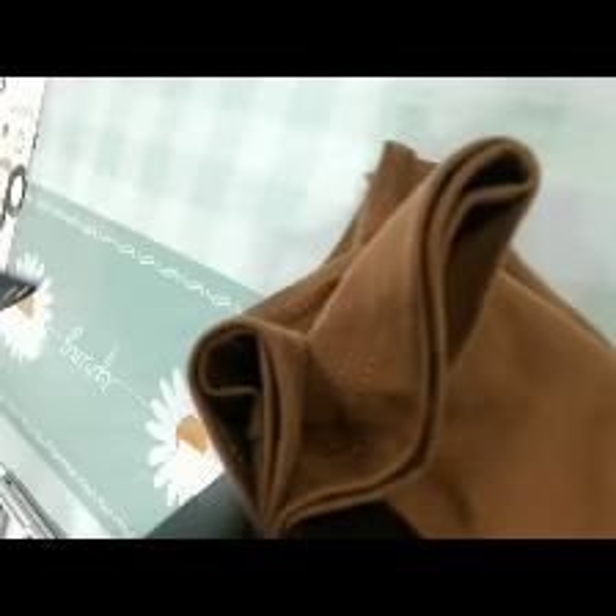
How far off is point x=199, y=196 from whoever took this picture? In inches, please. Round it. 21 in.
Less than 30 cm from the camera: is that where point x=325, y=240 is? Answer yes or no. No.
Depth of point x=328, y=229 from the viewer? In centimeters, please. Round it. 43 cm.
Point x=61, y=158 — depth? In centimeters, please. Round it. 69 cm.
